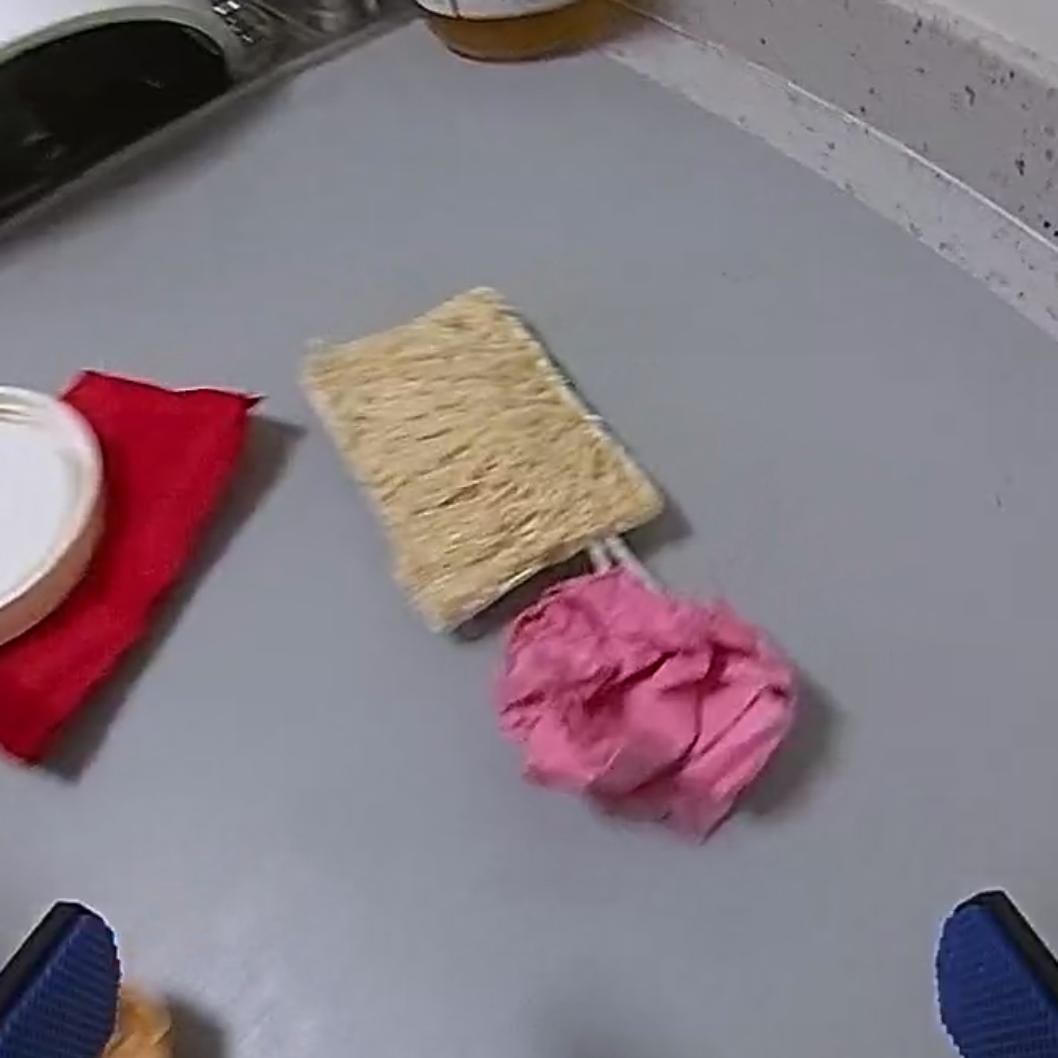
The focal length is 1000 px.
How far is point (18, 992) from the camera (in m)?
0.086
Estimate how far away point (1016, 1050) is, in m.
0.087
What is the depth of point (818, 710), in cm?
22.4
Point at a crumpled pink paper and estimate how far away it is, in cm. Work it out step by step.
Pixel: (652, 703)
Endpoints: (502, 633), (770, 760)
Size in pixels = √((770 - 502)² + (760 - 633)²) = 297 px
True size ≈ 6.4 cm
Depth = focal length · true size / size in pixels = 1000 · 6.4 / 297 = 21.5 cm
